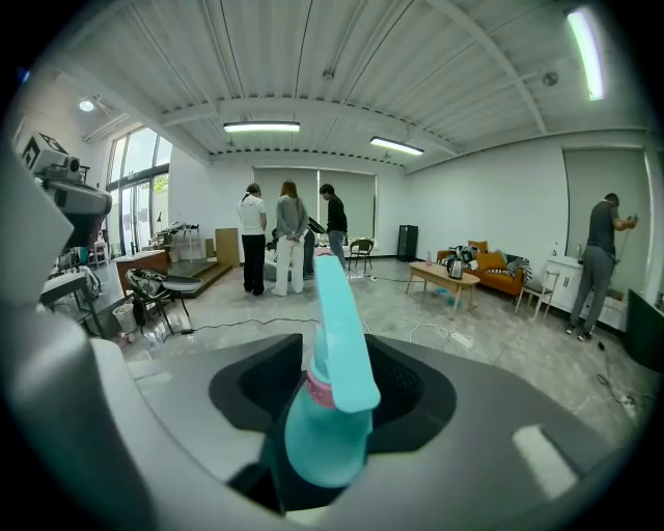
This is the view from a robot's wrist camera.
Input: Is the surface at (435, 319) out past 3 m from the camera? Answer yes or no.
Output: no
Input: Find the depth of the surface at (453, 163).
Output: 2.8 m
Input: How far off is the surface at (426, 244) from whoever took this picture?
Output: 3.9 m
